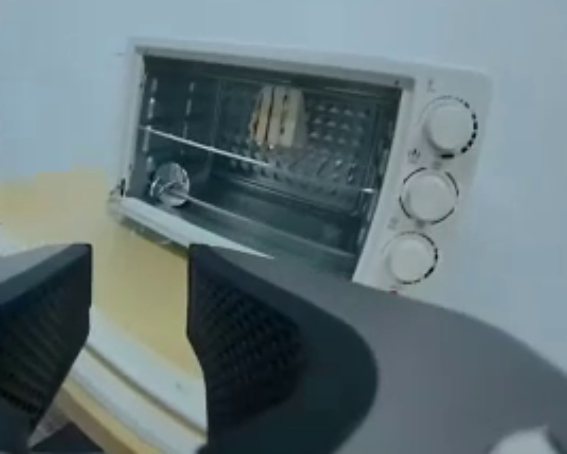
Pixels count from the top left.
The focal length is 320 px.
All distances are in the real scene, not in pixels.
The distance separating the spot at pixel (334, 134) and the spot at pixel (183, 113) is roughly 26 cm.
In camera coordinates, the spot at pixel (81, 365) has a depth of 23 cm.
Seen from the camera, the spot at pixel (247, 242) lies at a depth of 46 cm.
In camera coordinates, the spot at pixel (219, 60) has a depth of 34 cm.
A string stretched from the spot at pixel (81, 365) to the spot at pixel (247, 242) would measure 27 cm.
Along the depth axis, the spot at pixel (183, 113) lies beyond the spot at pixel (434, 164) by 19 cm.
